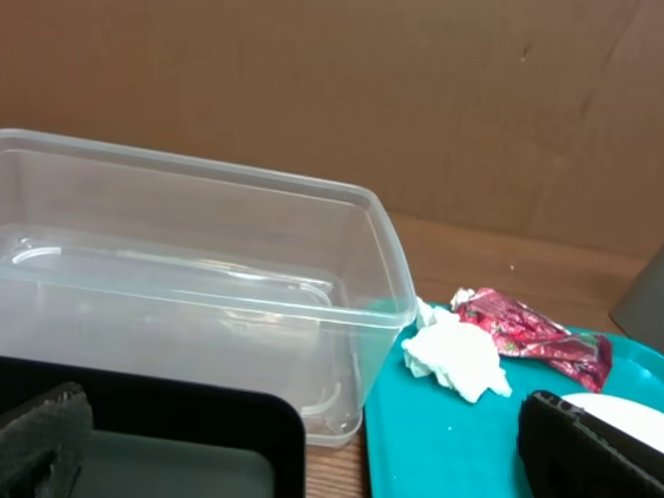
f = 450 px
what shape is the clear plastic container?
rectangular with rounded corners
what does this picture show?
a clear plastic container and a black tray sit on a wooden surface beside a teal tray with some crumpled trash on it.
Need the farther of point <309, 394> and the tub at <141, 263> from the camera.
the tub at <141, 263>
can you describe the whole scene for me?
an empty see-through plastic container stands on a wooden surface behind a black tray, with a plain brown backdrop. to the right is a teal tray holding a crumpled white tissue, a shiny red wrapper and part of something white and round. dark gripper fingers poke in at the lower left and right, and a grey object is cut off at the right edge.
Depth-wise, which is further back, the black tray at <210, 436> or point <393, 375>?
point <393, 375>
